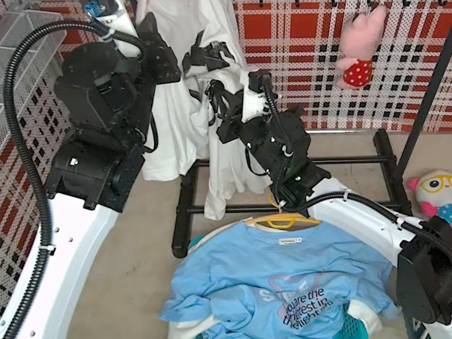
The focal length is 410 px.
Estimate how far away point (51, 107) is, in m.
1.068
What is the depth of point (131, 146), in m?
0.455
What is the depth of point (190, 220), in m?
1.030
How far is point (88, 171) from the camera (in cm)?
43.1
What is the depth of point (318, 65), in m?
1.112
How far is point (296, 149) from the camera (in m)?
0.624
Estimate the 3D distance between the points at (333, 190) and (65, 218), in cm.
38.3
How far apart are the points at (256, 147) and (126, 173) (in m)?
0.296
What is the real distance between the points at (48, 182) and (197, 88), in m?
0.379
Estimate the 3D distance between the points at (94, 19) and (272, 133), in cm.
29.1
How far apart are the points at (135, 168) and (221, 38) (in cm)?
43.9
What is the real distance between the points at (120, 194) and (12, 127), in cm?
13.8
